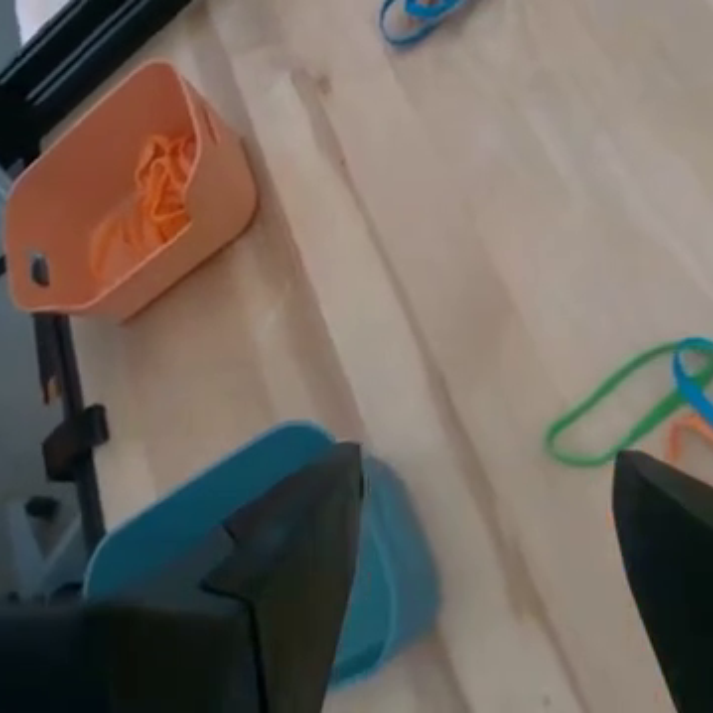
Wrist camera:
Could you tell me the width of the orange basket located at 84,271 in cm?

~15.9 centimeters

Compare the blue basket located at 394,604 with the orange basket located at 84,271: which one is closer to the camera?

the blue basket

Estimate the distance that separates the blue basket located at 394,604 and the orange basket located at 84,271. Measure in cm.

~32.6 centimeters

